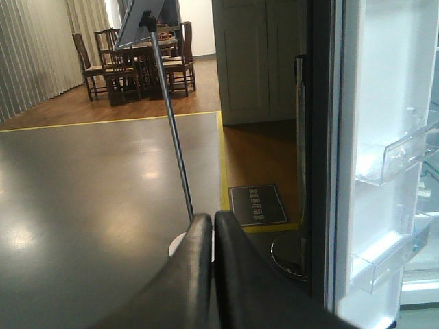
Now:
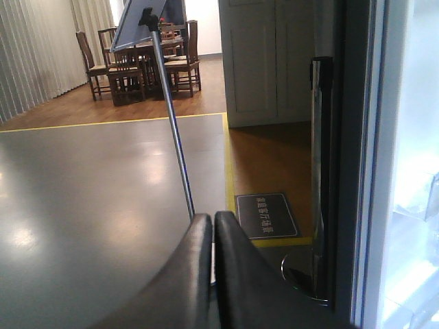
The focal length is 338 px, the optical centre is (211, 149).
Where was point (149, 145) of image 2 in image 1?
[145, 142]
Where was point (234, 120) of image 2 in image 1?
[228, 118]
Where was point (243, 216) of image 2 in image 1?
[236, 206]
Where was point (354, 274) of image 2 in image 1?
[326, 235]
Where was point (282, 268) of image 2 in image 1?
[271, 251]
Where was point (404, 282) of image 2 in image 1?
[373, 247]
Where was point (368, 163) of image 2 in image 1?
[333, 138]
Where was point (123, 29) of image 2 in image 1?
[125, 30]
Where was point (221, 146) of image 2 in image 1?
[215, 142]
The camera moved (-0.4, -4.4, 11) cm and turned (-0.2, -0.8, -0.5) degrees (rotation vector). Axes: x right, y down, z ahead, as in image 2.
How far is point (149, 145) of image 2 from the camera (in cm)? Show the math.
Match in image 1: (145, 142)
Lens distortion: small
Corrected for the turn = (145, 142) rotated by (0.2, 0.8, 0.5) degrees = (150, 140)
Shift in y = 140 - 145 = -5 px, too small to triangulate
Depth ≈ 311.9 cm
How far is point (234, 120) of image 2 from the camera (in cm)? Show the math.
Match in image 1: (228, 118)
Lens distortion: small
Corrected for the turn = (228, 118) rotated by (0.2, 0.8, 0.5) degrees = (233, 117)
Shift in y = 117 - 120 = -3 px, too small to triangulate
Depth ≈ 346.9 cm
